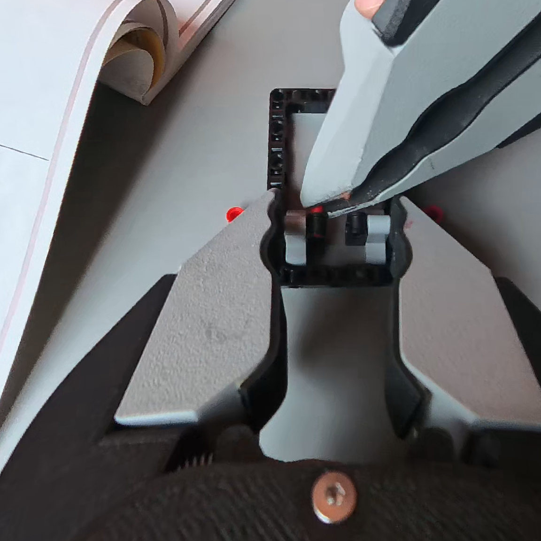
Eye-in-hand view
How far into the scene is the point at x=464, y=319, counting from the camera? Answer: 7.6cm.
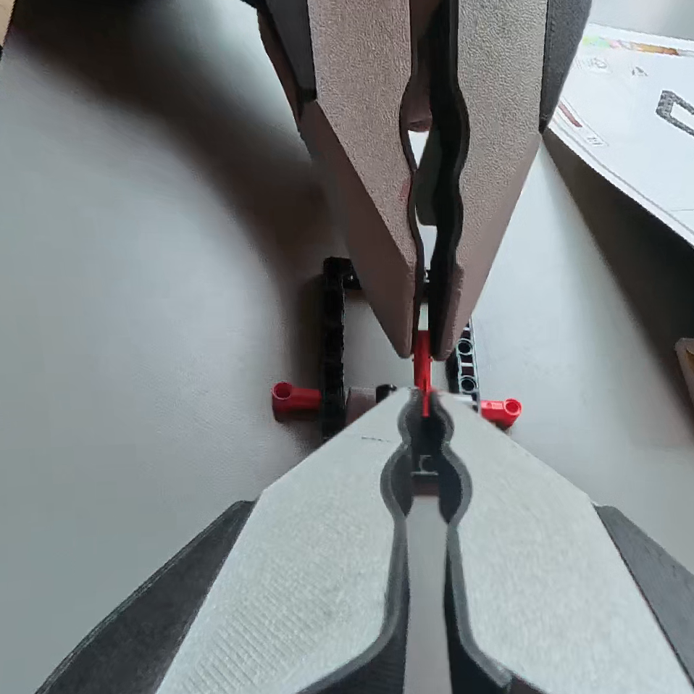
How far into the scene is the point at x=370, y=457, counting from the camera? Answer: 10.6cm.
